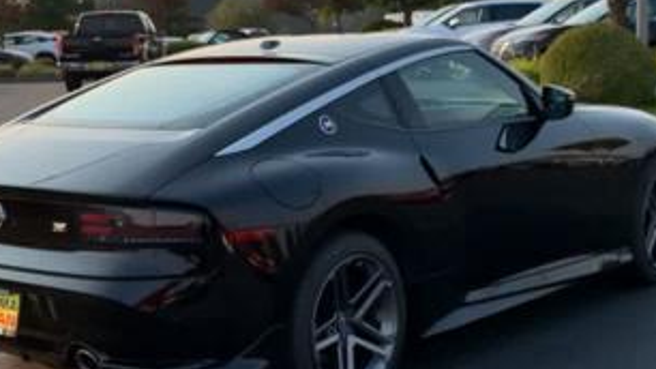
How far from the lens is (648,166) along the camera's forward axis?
6.73 m

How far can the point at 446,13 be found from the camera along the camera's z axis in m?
25.4

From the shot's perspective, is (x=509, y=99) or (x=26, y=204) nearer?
(x=26, y=204)

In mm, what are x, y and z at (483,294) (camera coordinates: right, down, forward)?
(701, 500, 5446)

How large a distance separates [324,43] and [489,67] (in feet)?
2.81

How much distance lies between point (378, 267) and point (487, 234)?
0.80m

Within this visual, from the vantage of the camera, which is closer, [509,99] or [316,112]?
[316,112]

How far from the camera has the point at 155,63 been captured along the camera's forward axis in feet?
19.7

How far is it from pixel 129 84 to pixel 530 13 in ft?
60.8

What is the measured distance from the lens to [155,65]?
595 cm

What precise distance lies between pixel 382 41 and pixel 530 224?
111cm

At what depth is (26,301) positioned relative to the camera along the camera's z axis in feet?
14.2

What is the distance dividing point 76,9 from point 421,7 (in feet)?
98.0

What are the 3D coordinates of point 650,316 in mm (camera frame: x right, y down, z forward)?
(1643, 674, 6192)

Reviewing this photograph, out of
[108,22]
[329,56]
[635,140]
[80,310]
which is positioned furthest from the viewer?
[108,22]

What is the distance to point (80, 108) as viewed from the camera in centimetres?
537

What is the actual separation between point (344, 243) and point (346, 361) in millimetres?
472

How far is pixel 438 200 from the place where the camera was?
515 cm

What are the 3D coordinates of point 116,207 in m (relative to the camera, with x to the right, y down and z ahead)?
(-0.75, 0.08, 4.21)

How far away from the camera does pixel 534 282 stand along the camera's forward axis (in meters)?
5.78

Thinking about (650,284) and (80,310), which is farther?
(650,284)

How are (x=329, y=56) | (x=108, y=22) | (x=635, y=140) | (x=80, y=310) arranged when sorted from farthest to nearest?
(x=108, y=22)
(x=635, y=140)
(x=329, y=56)
(x=80, y=310)

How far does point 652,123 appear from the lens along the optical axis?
22.6 ft
